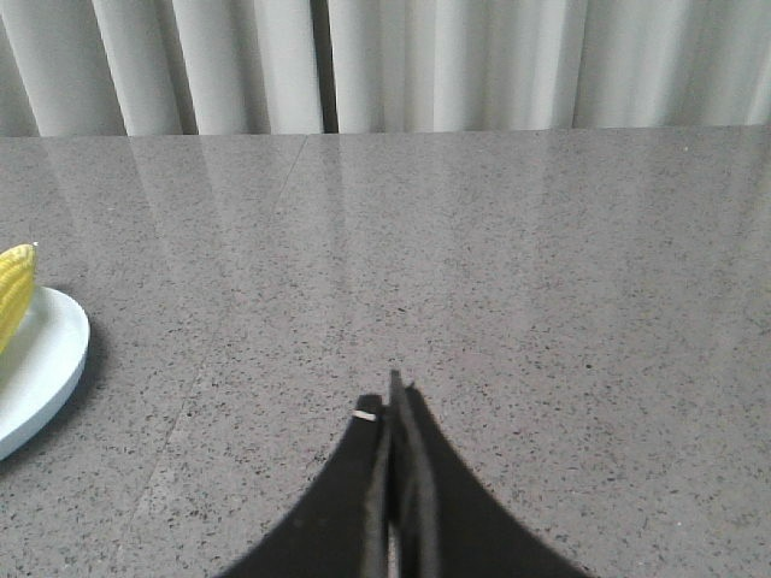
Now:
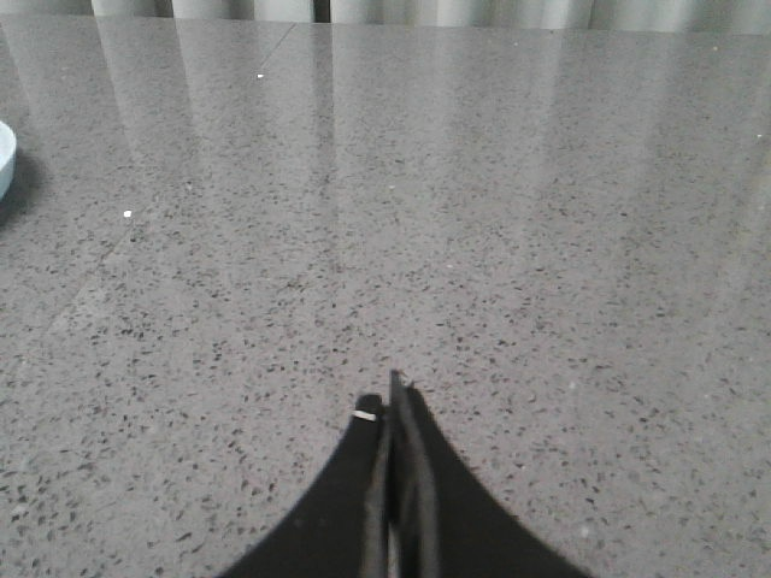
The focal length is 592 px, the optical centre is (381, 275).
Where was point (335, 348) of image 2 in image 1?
hidden
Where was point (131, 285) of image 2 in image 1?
[193, 464]
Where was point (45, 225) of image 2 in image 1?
[117, 401]
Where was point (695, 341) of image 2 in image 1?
[637, 506]
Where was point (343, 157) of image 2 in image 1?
[355, 307]
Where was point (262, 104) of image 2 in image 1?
[283, 245]
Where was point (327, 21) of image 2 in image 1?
[335, 131]
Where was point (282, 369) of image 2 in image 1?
hidden
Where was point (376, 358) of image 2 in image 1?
hidden
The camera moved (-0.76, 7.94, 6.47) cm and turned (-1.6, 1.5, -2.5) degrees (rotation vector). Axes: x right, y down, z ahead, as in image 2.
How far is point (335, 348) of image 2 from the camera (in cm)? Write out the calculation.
In image 1: hidden, so can't triangulate
Estimated depth ≈ 21.0 cm
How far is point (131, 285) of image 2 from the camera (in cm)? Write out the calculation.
In image 1: (193, 464)
Lens distortion: small
Without the rotation = (193, 464) rotated by (1.6, -1.5, 2.5) degrees = (170, 439)
Shift in y = 439 − 285 = 154 px
Pixels from centre = 439 − 275 = 164 px
Depth = (focal length × move down − pixels from centre × move ahead) ÷ shift = (592 × 7.94 − 164 × 6.47) ÷ 154 = (4700.48 − 1061.08) ÷ 154 = 3639.4 ÷ 154 = 23.6 cm
